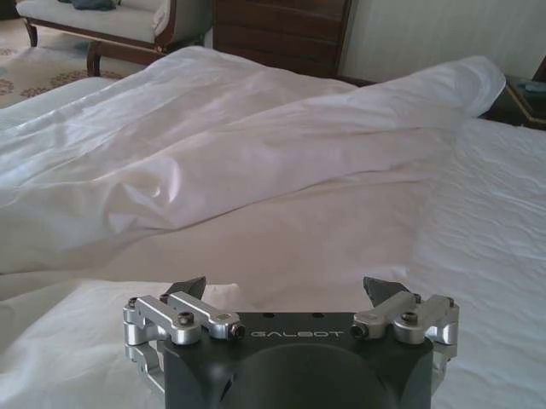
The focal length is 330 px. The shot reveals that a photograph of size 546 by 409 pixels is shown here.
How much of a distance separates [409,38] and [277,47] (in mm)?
1097

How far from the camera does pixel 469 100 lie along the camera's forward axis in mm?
1032

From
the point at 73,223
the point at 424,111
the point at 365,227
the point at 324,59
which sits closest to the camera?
the point at 73,223

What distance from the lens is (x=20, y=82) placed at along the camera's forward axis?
254.6 centimetres

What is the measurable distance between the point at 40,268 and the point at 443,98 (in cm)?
92.6

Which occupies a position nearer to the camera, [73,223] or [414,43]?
[73,223]

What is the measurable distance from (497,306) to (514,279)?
9.5 centimetres

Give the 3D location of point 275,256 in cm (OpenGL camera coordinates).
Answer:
(0.9, -6.8, -46.1)

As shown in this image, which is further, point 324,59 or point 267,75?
point 324,59

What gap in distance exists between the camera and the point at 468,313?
574 millimetres

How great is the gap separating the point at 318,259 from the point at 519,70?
307.4 centimetres

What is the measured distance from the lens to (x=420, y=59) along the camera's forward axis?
2.796 metres

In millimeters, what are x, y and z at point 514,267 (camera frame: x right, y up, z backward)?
(498, -123, -672)

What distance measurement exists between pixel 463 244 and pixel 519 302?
0.493 ft

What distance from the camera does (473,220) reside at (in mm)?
784

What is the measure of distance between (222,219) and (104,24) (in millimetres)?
3120

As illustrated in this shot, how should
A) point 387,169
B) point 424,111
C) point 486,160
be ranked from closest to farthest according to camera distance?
1. point 387,169
2. point 424,111
3. point 486,160

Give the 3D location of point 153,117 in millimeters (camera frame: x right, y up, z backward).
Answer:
(-329, 260, -958)

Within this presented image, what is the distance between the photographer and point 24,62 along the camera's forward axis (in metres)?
2.870

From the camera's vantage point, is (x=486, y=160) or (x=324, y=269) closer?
(x=324, y=269)

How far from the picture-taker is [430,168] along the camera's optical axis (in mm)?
752

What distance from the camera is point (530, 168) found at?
3.343 feet

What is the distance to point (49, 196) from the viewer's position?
41.6cm
